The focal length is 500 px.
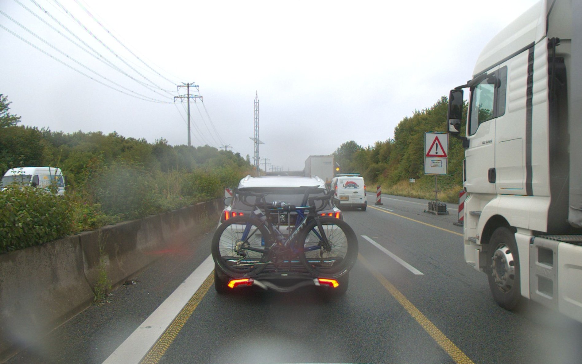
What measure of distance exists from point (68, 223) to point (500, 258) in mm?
5365

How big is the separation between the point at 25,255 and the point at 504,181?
5433 mm

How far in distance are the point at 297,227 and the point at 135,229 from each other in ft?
11.5

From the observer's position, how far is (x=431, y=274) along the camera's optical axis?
831 centimetres

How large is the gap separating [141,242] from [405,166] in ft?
232

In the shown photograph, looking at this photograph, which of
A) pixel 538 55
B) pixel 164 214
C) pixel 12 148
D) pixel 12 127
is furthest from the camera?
pixel 12 148

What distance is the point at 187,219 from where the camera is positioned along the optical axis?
41.7 feet

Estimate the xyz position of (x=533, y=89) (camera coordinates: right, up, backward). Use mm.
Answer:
(2669, 970, -5424)

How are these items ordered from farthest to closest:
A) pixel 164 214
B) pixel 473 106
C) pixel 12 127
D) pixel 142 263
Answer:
pixel 12 127, pixel 164 214, pixel 142 263, pixel 473 106

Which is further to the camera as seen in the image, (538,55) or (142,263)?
(142,263)

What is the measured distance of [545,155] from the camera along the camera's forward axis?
5180 millimetres

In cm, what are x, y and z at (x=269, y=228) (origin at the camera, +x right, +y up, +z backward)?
(-26, -55, -608)

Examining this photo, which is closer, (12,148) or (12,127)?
(12,127)

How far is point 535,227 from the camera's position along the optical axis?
5302 mm

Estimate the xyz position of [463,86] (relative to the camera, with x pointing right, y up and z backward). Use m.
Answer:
(2.39, 1.27, -6.85)

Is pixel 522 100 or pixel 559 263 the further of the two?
pixel 522 100

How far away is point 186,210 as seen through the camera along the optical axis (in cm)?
1280

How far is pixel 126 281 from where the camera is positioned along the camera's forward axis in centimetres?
724

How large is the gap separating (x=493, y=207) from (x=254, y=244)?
3342mm

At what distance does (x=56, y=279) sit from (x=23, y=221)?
971 millimetres

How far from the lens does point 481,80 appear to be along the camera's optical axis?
6533mm

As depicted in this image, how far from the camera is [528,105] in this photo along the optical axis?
216 inches

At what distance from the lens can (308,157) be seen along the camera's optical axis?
52001mm
